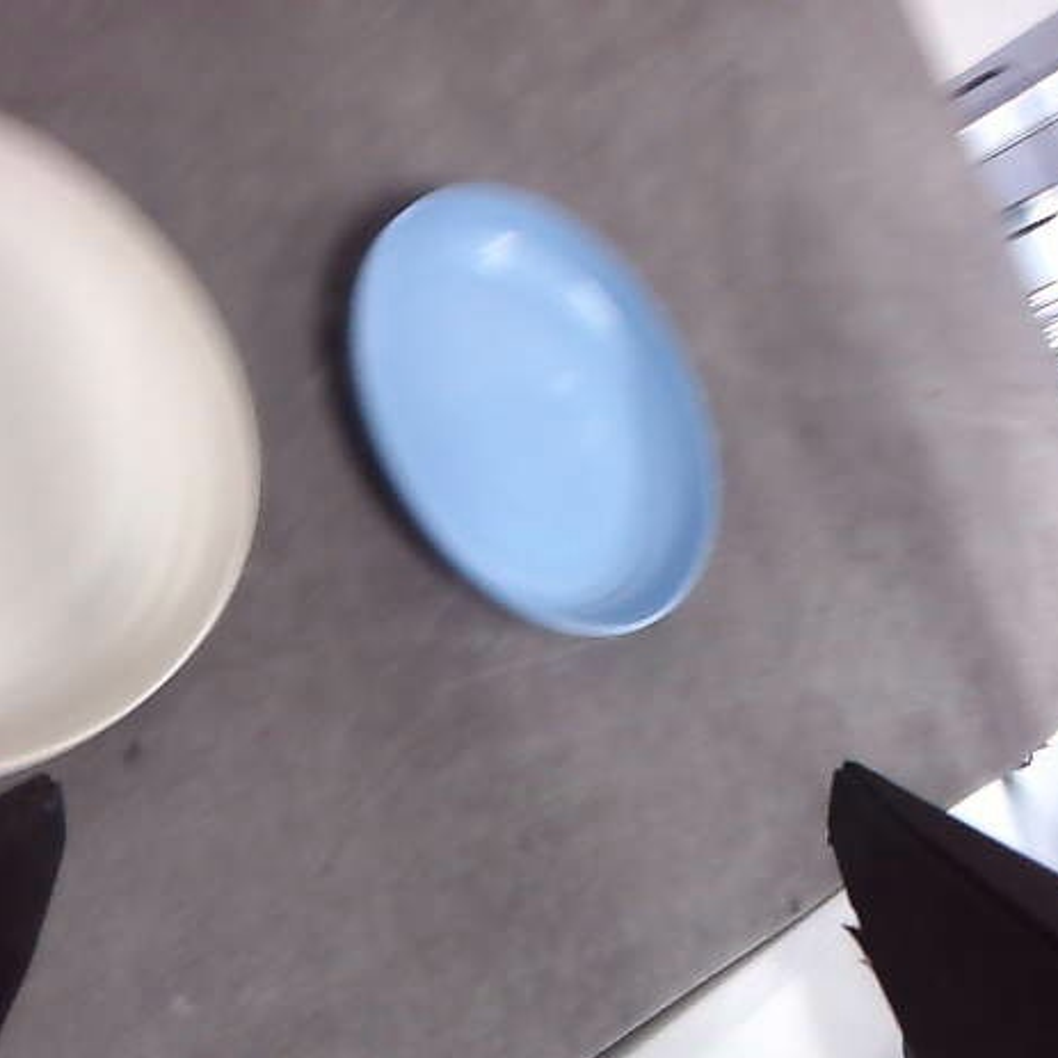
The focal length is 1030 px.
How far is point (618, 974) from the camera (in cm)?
40.4
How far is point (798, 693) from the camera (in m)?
0.532
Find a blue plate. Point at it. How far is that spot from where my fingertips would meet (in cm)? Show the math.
Where the fingertips would meet: at (459, 798), depth ≈ 12.3 cm
Blue plate: at (529, 394), depth ≈ 45.6 cm
Forward = object depth - fingertip depth = 45.6 - 12.3 = 33.3 cm
Right of the fingertips ≈ 3.3 cm
Down from the fingertips ≈ -9.8 cm
Total distance = sqrt(forward^2 + right^2 + down^2) = sqrt(33.3^2 + 3.3^2 + (-9.8)^2) = 34.9 cm
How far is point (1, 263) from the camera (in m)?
0.330
